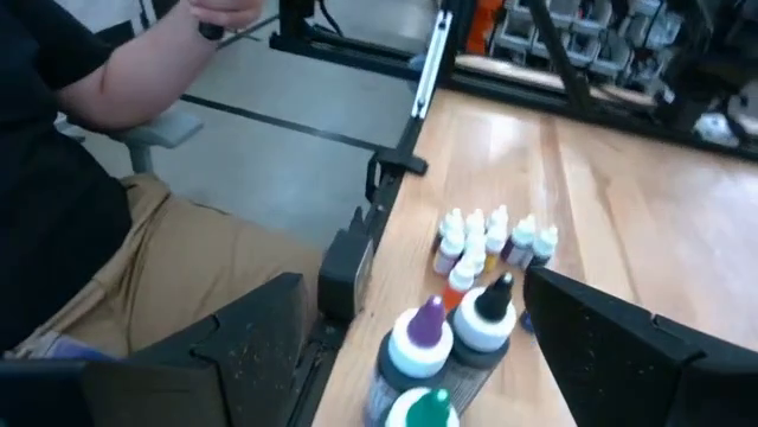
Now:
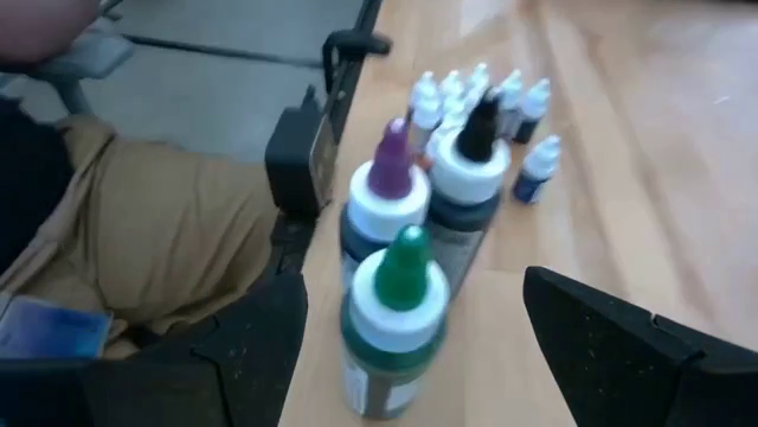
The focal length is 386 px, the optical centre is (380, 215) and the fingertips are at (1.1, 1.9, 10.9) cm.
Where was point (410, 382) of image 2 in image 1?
out of view
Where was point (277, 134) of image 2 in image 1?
[331, 254]
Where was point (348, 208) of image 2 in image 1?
[388, 345]
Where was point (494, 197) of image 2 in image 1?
[504, 344]
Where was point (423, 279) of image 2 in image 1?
[443, 424]
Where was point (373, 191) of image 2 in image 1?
[410, 338]
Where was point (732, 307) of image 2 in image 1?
out of view
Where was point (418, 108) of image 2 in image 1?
[446, 237]
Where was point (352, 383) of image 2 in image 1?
out of view
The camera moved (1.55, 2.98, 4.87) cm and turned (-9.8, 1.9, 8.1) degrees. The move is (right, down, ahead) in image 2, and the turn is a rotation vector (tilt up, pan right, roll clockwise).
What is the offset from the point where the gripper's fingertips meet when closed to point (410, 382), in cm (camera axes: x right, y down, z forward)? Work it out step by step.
Match in image 1: out of view, so can't triangulate
Depth by eye ≈ 12.8 cm
Right of the camera = (x - centre x) · depth / focal length = (410 - 380) · 12.8 / 386 = 1.0 cm
Down from the camera = (y - centre y) · depth / focal length = (382 - 215) · 12.8 / 386 = 5.5 cm
Offset = (right, down, depth) - fingertips = (1.0, 5.5, 12.8) - (1.1, 1.9, 10.9) = (-0.1, 3.6, 1.9) cm
Between the fingers? no
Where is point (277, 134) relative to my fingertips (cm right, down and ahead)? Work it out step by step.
Match in image 1: (331, 254)
Lens distortion: small
Without the rotation = (331, 254) rotated by (9.8, -1.9, -8.1) degrees = (320, 195)
Disparity in y = 195 - 134 = 61 px
Pixels from centre = 195 - 215 = -20 px
Depth = (focal length · move down - pixels from centre · move ahead) / disparity = (386 · 2.98 - (-20) · 4.87) / 61 = (1150.28 - (-97.4)) / 61 = 1247.68 / 61 = 20.5 cm
Right of the camera = (x - centre x) · depth / focal length = (277 - 380) · 20.5 / 386 = -5.5 cm
Down from the camera = (y - centre y) · depth / focal length = (134 - 215) · 20.5 / 386 = -4.3 cm
Offset = (right, down, depth) - fingertips = (-5.5, -4.3, 20.5) - (1.1, 1.9, 10.9) = (-6.6, -6.2, 9.6) cm
Between the fingers? no
